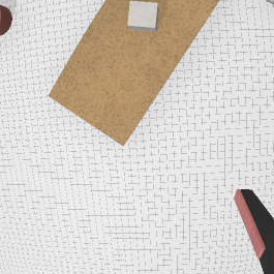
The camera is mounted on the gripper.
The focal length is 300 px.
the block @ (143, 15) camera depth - 29.6 centimetres
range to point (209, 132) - 36.8 centimetres
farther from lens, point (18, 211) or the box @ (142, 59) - point (18, 211)
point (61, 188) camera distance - 40.6 centimetres
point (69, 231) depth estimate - 41.9 centimetres
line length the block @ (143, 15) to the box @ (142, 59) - 5.6 centimetres
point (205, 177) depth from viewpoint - 38.0 centimetres
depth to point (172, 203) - 39.2 centimetres
